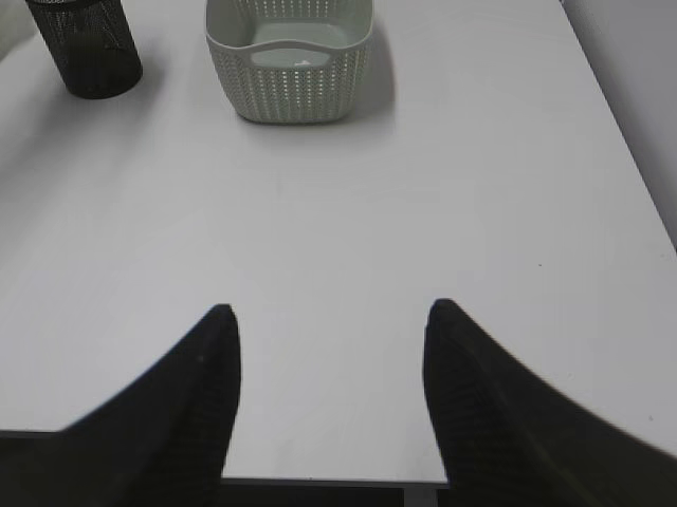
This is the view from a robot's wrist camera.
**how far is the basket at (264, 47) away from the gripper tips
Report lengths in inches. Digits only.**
14.2

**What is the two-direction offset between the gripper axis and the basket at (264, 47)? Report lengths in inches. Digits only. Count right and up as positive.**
-2.0, 1.4

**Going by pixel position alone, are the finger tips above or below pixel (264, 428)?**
above

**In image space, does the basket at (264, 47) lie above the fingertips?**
yes

